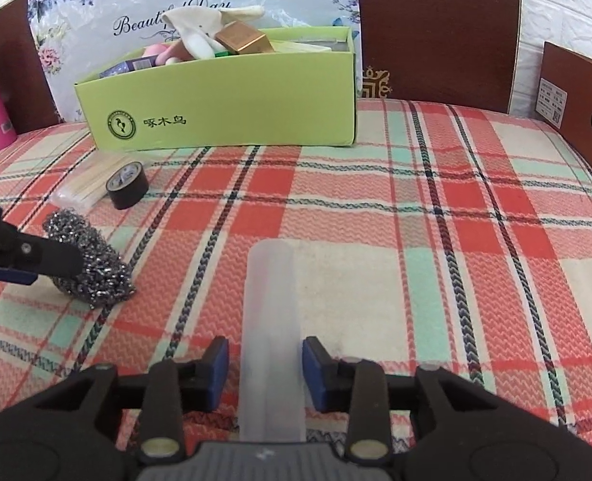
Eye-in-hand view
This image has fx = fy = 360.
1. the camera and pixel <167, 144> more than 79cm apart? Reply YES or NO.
NO
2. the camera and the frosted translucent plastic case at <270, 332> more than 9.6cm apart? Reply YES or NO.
YES
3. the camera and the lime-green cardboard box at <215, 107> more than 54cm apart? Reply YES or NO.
NO
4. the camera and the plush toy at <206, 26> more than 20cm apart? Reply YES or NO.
YES
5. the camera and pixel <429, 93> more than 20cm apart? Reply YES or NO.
YES
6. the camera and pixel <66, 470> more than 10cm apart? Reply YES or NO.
NO
